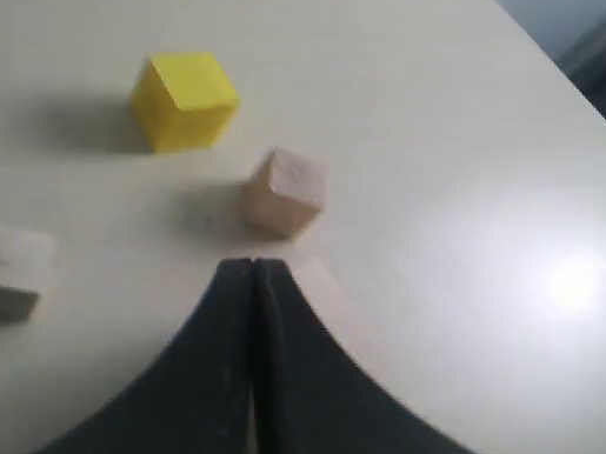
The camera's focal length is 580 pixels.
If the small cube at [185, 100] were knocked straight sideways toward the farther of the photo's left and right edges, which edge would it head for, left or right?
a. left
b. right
b.

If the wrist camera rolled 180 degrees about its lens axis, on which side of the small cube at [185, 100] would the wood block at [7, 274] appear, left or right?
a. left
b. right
b.

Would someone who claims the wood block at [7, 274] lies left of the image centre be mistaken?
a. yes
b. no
b.

